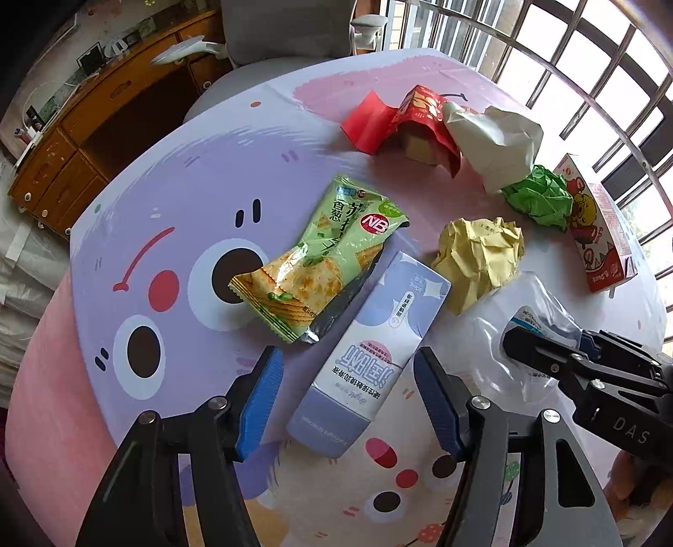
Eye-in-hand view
> Point to the cartoon-print tabletop, then give the depth in inches. Write "none" for anything that's not in the picture.
column 176, row 202, 7.7 inches
> Locate a red packet with one point. Write "none" for anything that's not in the picture.
column 402, row 118
> Can you measure point column 470, row 118 to the purple-and-white carton at pixel column 370, row 349? Write "none" for anything that's not in the picture.
7.3 inches.
